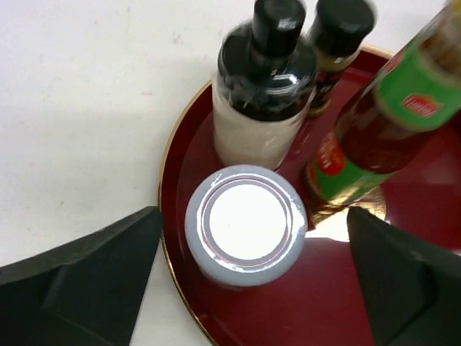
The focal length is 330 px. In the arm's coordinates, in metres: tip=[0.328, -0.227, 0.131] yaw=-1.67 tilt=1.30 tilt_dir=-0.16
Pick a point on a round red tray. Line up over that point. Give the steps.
Round red tray: at (299, 324)
Spot straight below the gripper: (247, 224)
Error right in the image ≈ 0.053 m
Error up in the image ≈ -0.047 m
Image right, in the arm's axes = (cos(yaw), sin(yaw)) = (cos(-1.67), sin(-1.67)) = (-0.099, -0.995)
Image up, in the arm's axes = (-sin(yaw), cos(yaw)) = (0.995, -0.099)
Move = error right × image right + error up × image up = 0.053 × (-0.099, -0.995) + (-0.047) × (0.995, -0.099) = (-0.052, -0.048) m
Goal = tip + move = (0.328, -0.227) + (-0.052, -0.048) = (0.276, -0.275) m
Length of the move = √((-0.052)² + (-0.048)²) = 0.071 m
Already lined up (within 0.02 m)? 0.071 ≥ 0.02, so no
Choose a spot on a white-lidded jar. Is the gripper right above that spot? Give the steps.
White-lidded jar: at (246, 215)
Spot straight below the gripper: (247, 224)
Error right in the image ≈ -0.001 m
Error up in the image ≈ 0.004 m
Image right, in the arm's axes = (cos(yaw), sin(yaw)) = (cos(-1.67), sin(-1.67)) = (-0.099, -0.995)
Image up, in the arm's axes = (-sin(yaw), cos(yaw)) = (0.995, -0.099)
Move = error right × image right + error up × image up = -0.001 × (-0.099, -0.995) + 0.004 × (0.995, -0.099) = (0.004, 0.001) m
Goal = tip + move = (0.328, -0.227) + (0.004, 0.001) = (0.332, -0.226) m
Length of the move = √(0.004² + 0.001²) = 0.004 m
Lined up (within 0.02 m)? 0.004 < 0.02, so yes
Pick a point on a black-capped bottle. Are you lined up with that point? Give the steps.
Black-capped bottle: at (266, 72)
Spot straight below the gripper: (247, 224)
Error right in the image ≈ 0.005 m
Error up in the image ≈ 0.077 m
Image right, in the arm's axes = (cos(yaw), sin(yaw)) = (cos(-1.67), sin(-1.67)) = (-0.099, -0.995)
Image up, in the arm's axes = (-sin(yaw), cos(yaw)) = (0.995, -0.099)
Move = error right × image right + error up × image up = 0.005 × (-0.099, -0.995) + 0.077 × (0.995, -0.099) = (0.076, -0.013) m
Goal = tip + move = (0.328, -0.227) + (0.076, -0.013) = (0.404, -0.240) m
Length of the move = √(0.076² + (-0.013)²) = 0.077 m
Lined up (within 0.02 m)? 0.077 ≥ 0.02, so no
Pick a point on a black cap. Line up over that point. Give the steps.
Black cap: at (279, 11)
Spot straight below the gripper: (247, 224)
Error right in the image ≈ 0.006 m
Error up in the image ≈ 0.087 m
Image right, in the arm's axes = (cos(yaw), sin(yaw)) = (cos(-1.67), sin(-1.67)) = (-0.099, -0.995)
Image up, in the arm's axes = (-sin(yaw), cos(yaw)) = (0.995, -0.099)
Move = error right × image right + error up × image up = 0.006 × (-0.099, -0.995) + 0.087 × (0.995, -0.099) = (0.086, -0.015) m
Goal = tip + move = (0.328, -0.227) + (0.086, -0.015) = (0.414, -0.242) m
Length of the move = √(0.086² + (-0.015)²) = 0.087 m
Already lined up (within 0.02 m)? 0.087 ≥ 0.02, so no
